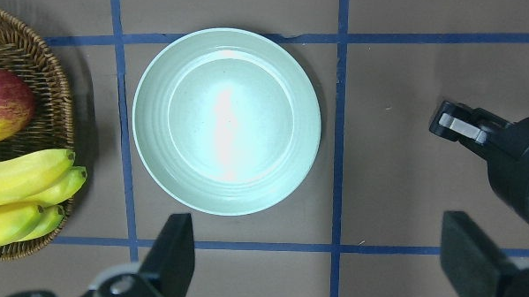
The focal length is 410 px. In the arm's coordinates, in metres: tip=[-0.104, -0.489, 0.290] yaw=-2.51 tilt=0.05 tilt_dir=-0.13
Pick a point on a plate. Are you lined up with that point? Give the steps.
Plate: at (228, 118)
Spot straight below the gripper: (313, 112)
Offset right in the image ≈ -0.091 m
Offset up in the image ≈ -0.006 m
Image right, in the arm's axes = (cos(yaw), sin(yaw)) = (cos(-2.51), sin(-2.51)) = (-0.807, -0.590)
Image up, in the arm's axes = (-sin(yaw), cos(yaw)) = (0.590, -0.807)
Move = offset right × image right + offset up × image up = -0.091 × (-0.807, -0.590) + (-0.006) × (0.590, -0.807) = (0.070, 0.059) m
Goal = tip + move = (-0.104, -0.489) + (0.070, 0.059) = (-0.034, -0.430) m
Length of the move = √(0.070² + 0.059²) = 0.092 m
Lined up (within 0.02 m)? 0.092 ≥ 0.02, so no
